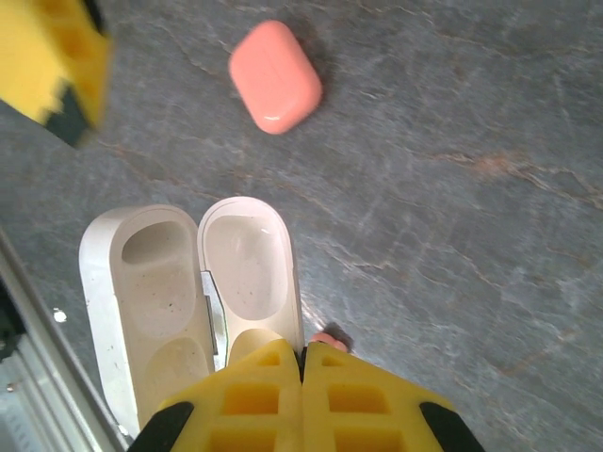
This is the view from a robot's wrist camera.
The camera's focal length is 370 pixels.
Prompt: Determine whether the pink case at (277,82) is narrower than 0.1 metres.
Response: yes

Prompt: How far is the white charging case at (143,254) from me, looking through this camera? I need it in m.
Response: 0.087 metres

